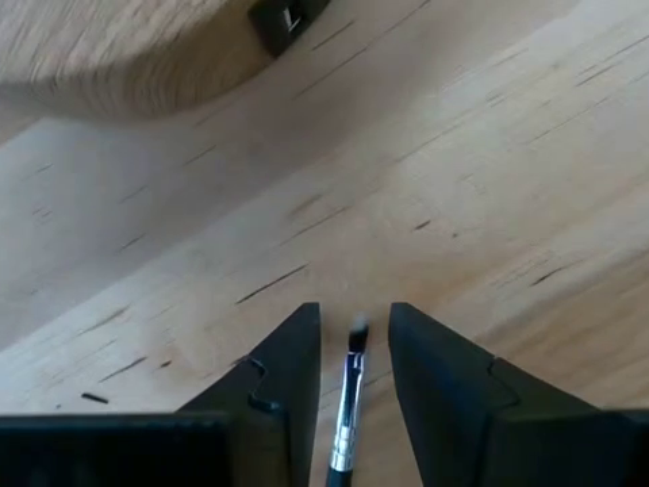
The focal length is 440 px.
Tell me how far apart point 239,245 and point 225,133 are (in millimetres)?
27

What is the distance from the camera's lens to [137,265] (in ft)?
0.35

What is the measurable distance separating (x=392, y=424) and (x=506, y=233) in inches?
2.15

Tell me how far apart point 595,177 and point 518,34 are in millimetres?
37

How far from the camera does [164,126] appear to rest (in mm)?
103

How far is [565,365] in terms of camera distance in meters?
0.11

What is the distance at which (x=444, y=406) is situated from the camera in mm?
73

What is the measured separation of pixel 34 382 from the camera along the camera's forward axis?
112mm

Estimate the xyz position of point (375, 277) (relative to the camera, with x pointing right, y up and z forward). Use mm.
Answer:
(12, -8, 105)

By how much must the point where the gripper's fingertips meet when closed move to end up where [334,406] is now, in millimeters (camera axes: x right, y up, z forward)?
(-7, -22, 0)

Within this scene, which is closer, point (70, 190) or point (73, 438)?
point (73, 438)

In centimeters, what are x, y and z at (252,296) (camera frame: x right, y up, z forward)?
(-1.8, -1.3, 10.7)

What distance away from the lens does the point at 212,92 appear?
99 millimetres

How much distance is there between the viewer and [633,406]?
107mm

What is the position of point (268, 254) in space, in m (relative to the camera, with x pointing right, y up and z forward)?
(-0.014, -0.003, 0.106)

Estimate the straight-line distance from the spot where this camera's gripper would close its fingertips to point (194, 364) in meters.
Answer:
0.04

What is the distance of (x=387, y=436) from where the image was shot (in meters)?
0.11

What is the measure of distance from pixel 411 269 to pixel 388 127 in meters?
0.03

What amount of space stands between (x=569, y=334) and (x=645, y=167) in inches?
1.68

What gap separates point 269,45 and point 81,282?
0.238 ft

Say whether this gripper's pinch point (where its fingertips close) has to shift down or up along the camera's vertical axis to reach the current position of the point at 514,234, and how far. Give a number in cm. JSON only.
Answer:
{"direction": "up", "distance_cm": 2.1}

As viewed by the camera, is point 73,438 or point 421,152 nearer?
point 73,438

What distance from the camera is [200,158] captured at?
10.3 cm

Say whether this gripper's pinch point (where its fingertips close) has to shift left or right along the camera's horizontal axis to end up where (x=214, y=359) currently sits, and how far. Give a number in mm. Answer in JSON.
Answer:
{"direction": "left", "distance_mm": 38}
